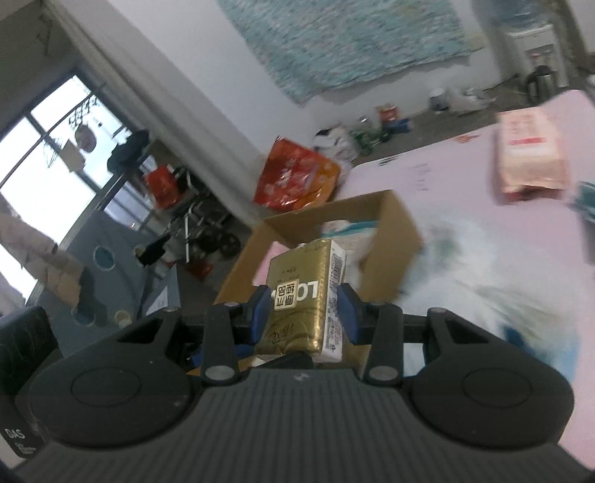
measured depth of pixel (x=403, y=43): 1311 mm
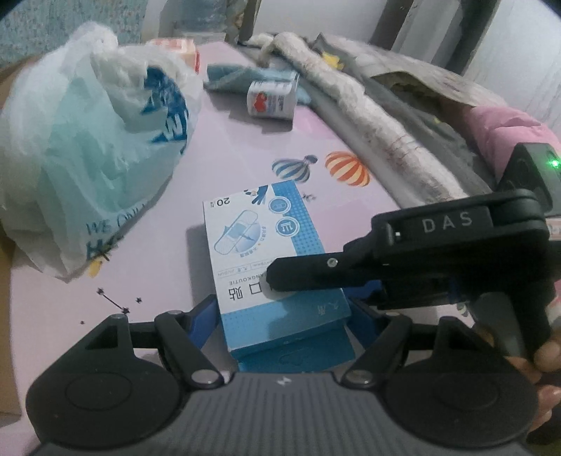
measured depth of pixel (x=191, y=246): 200 mm
